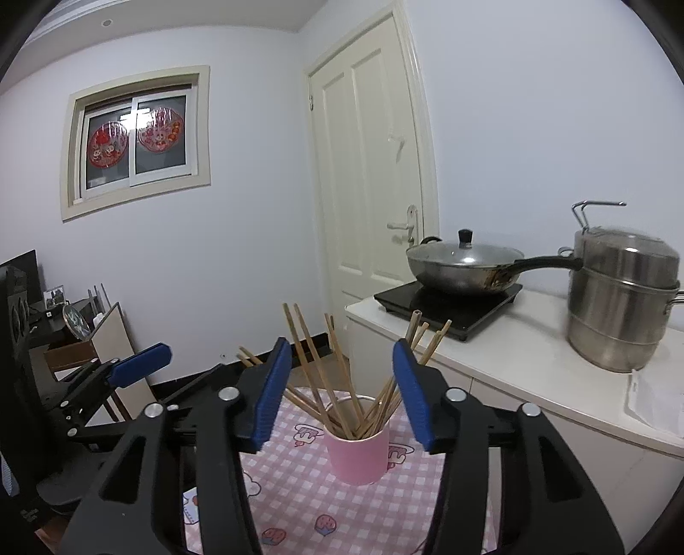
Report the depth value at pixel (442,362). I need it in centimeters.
Roughly 45.3 centimeters.
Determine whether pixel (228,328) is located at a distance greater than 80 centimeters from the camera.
Yes.
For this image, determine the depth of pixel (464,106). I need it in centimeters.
I'd say 70.4 centimeters.
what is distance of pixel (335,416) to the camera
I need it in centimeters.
29.2 centimeters from the camera.
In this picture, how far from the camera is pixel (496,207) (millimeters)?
The camera is 734 millimeters from pixel (496,207).
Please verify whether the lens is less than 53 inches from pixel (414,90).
Yes.
